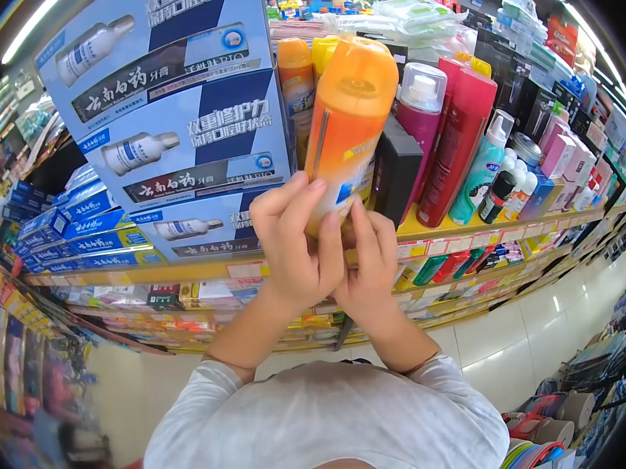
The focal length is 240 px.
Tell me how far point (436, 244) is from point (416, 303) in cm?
46.4

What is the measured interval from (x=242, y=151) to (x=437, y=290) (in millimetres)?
631

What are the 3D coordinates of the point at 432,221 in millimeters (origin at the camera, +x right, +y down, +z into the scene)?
(201, -23, 368)

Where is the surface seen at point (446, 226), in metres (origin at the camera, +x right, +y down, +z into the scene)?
(0.240, -0.015, 0.381)

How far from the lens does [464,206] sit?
35.5cm

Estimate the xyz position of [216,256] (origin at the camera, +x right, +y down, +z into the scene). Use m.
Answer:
(-0.154, 0.035, 0.363)

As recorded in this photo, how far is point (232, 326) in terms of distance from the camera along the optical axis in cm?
31.7

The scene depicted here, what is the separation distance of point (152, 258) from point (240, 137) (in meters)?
0.281

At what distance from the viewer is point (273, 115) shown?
7.80 inches

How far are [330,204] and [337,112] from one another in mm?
86

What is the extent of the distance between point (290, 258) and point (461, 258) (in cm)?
49.4

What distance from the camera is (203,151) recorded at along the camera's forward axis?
21.5 centimetres

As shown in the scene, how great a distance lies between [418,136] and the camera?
0.807 feet

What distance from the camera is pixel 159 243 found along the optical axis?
0.319 m

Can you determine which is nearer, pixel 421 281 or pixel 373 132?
pixel 373 132

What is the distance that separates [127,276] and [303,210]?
42.5cm

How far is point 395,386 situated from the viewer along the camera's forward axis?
0.260 m

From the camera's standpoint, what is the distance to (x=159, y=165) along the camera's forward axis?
21.4 centimetres

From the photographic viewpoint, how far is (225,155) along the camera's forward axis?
22.5cm
